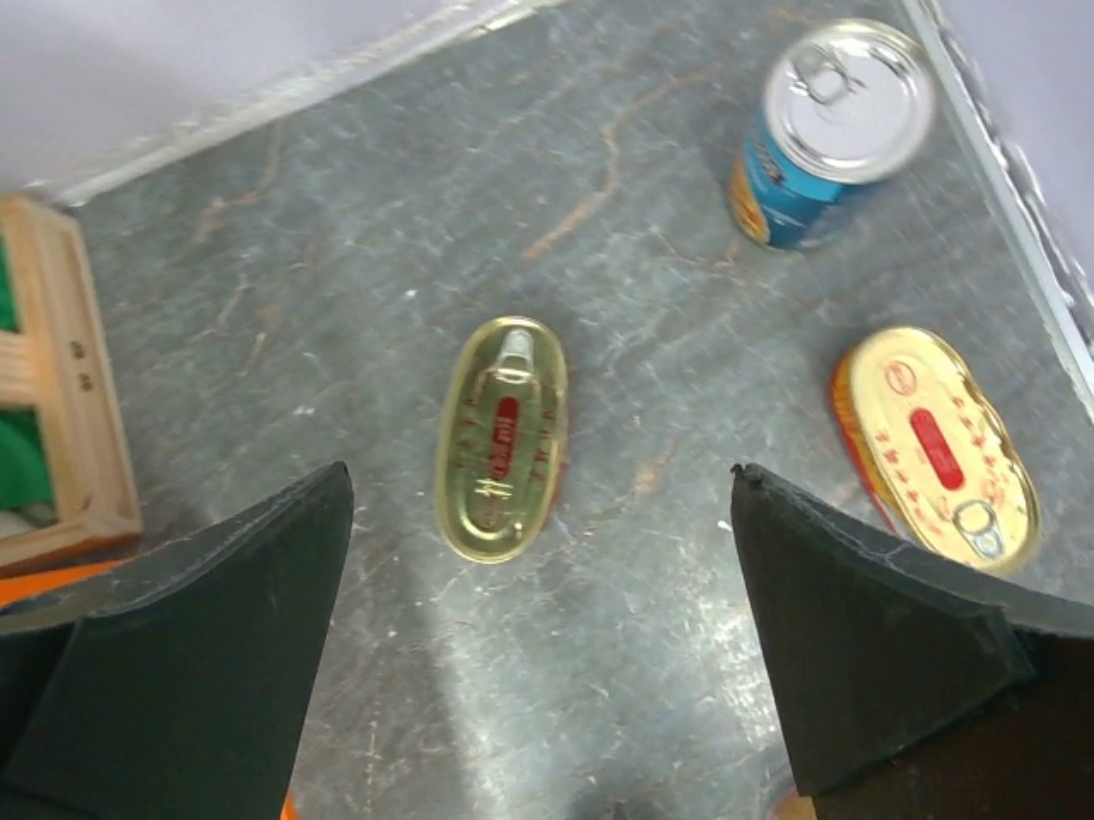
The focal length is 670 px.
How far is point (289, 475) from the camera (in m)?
0.452
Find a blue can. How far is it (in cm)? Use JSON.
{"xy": [845, 118], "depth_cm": 32.8}
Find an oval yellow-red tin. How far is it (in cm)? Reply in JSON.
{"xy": [929, 443], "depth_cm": 37.5}
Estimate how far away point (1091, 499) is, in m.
0.400
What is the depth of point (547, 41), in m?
0.463
